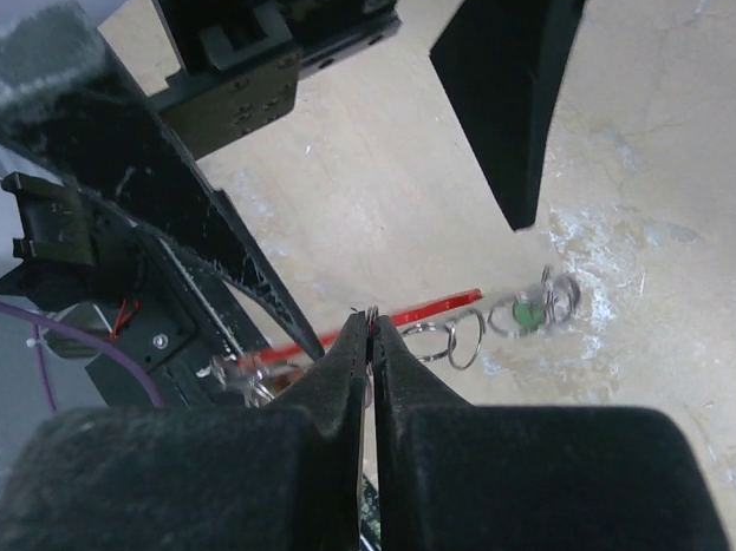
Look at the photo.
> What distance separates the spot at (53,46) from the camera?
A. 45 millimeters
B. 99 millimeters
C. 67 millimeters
C. 67 millimeters
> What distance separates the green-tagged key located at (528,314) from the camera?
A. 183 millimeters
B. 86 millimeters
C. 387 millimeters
C. 387 millimeters
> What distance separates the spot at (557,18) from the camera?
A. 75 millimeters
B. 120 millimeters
B. 120 millimeters
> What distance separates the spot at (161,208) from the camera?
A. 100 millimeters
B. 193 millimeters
A. 100 millimeters
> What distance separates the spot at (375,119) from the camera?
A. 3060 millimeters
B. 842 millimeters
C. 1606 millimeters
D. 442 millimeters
D. 442 millimeters
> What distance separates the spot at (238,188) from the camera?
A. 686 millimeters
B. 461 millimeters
B. 461 millimeters
